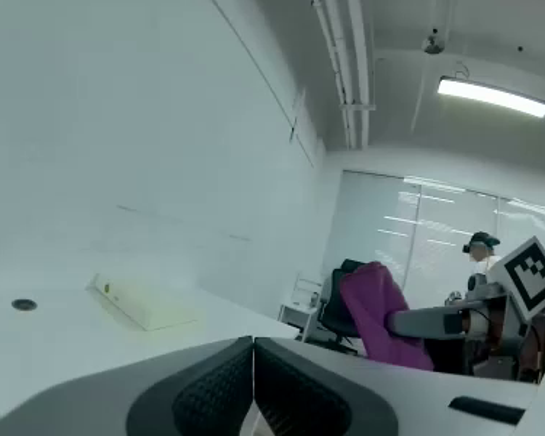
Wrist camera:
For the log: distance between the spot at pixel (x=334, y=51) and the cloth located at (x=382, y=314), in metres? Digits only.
2.19
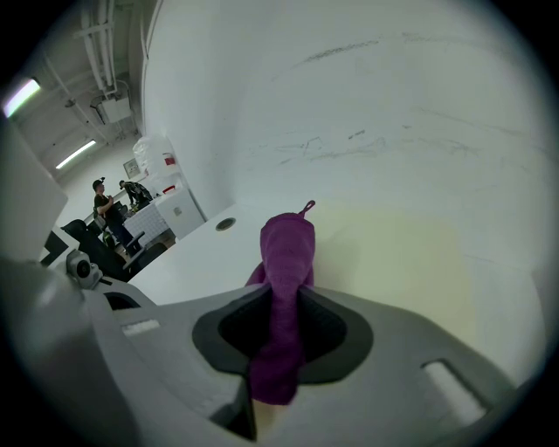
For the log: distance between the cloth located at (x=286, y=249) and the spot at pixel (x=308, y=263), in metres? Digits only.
0.02
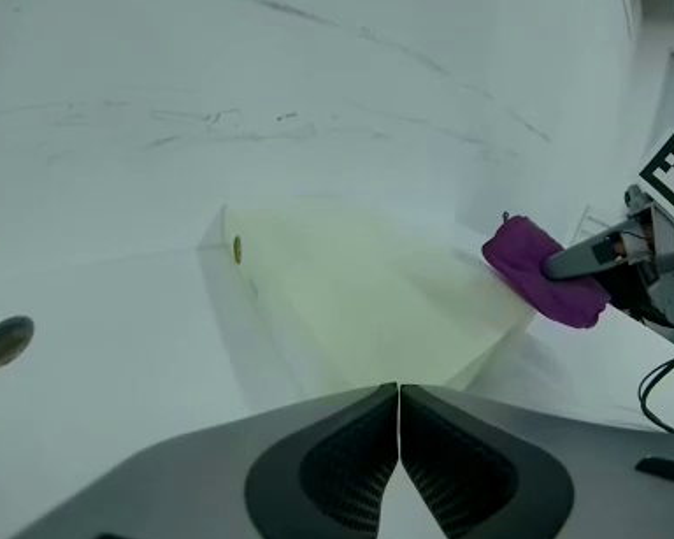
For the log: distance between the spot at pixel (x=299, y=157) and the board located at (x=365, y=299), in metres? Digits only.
0.25
